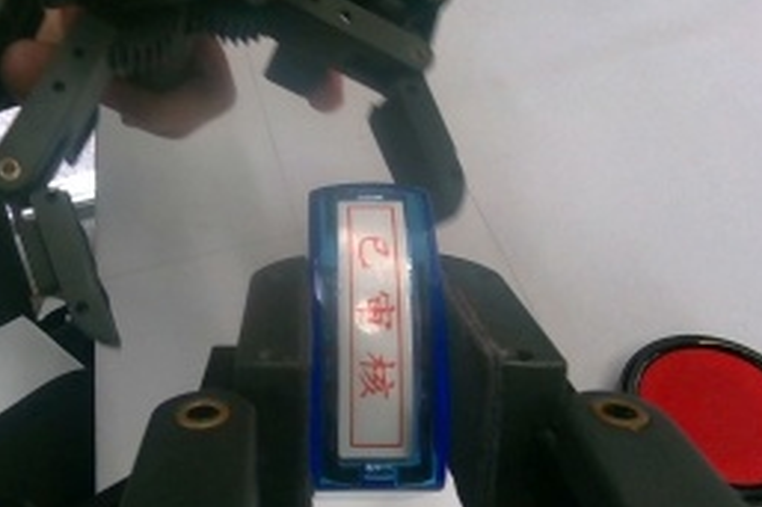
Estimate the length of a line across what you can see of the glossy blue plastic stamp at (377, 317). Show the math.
Actual size ≈ 5.0 cm
Edges: (376, 184), (380, 487)
Size in pixels = √((380 - 376)² + (487 - 184)²) = 303 px
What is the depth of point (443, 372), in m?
0.09
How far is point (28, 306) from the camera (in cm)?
53.5
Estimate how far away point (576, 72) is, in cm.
39.0
